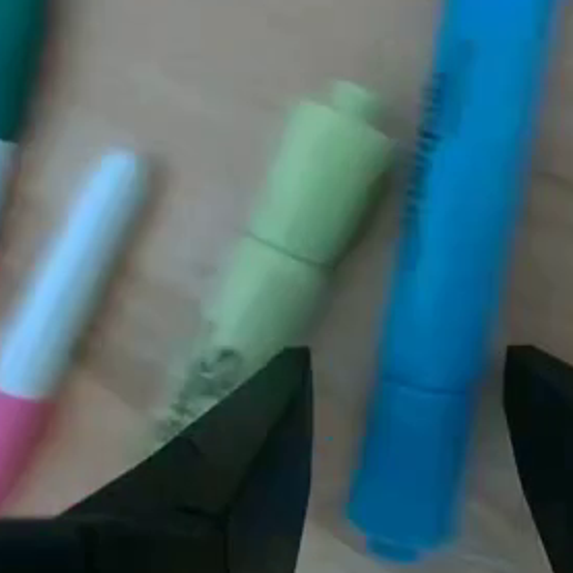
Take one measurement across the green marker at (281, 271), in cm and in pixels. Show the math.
Real size ≈ 1.8 cm
Endpoints: (234, 251), (323, 289)
Apparent size = √((323 - 234)² + (289 - 251)²) = 97 px
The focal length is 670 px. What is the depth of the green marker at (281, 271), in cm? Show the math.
Distance from the camera = focal length · real size / apparent size = 670 · 1.8 / 97 = 12.4 cm
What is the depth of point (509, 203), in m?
0.111
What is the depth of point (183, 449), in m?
0.071
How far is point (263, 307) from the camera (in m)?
0.123
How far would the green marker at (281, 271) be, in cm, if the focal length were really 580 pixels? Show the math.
Distance from the camera = focal length · real size / apparent size = 580 · 1.8 / 97 = 10.8 cm
